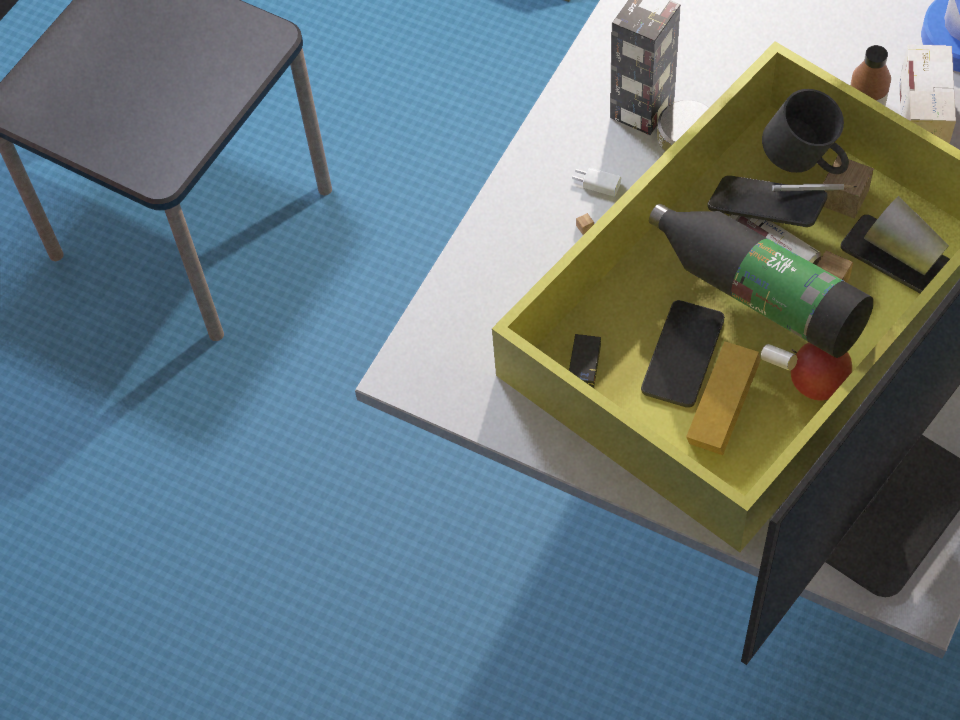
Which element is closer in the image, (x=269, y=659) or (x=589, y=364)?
(x=589, y=364)

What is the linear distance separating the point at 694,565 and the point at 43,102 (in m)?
1.376

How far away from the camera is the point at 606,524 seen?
3.121 m

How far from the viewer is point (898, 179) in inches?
97.30

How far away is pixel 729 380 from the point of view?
2.275 m

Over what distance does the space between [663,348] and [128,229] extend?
1490 mm

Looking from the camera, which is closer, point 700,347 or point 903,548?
point 903,548

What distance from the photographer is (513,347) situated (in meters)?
2.251

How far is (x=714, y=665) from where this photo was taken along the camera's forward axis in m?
2.980

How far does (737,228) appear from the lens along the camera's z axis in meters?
2.284

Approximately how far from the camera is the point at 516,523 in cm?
313.1

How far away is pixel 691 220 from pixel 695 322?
147 millimetres

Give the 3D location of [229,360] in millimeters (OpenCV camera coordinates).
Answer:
(-468, 1, 3330)

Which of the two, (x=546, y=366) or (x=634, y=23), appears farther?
(x=634, y=23)

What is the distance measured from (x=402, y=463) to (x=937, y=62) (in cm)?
121.6

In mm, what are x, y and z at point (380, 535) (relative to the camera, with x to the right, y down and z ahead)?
(-175, 308, 3133)

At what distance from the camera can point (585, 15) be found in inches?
145.97

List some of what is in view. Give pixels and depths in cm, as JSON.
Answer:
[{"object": "block", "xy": [723, 398], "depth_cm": 226.9}, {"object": "bottle", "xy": [767, 277], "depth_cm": 223.8}]
